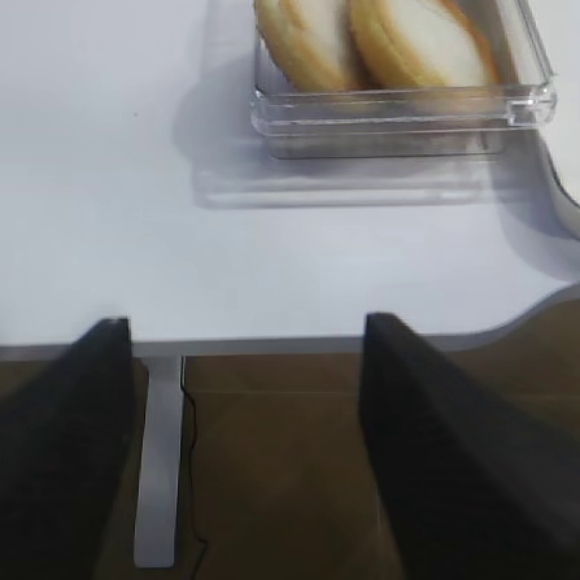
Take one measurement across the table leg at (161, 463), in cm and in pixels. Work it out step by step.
Real span ~ 6.0 cm
Edge pixels: (141, 462), (179, 464)
Span in the image = sqrt((179 - 141)**2 + (464 - 462)**2) = 38 px
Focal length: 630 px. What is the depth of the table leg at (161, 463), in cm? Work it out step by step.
Distance from the camera = focal length * real span / span in the image = 630 * 6.0 / 38 = 99.5 cm
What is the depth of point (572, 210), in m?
0.299
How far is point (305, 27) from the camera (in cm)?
31.5
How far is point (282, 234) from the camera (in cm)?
32.8
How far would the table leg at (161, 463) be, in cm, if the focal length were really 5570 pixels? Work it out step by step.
Distance from the camera = focal length * real span / span in the image = 5570 * 6.0 / 38 = 879.5 cm
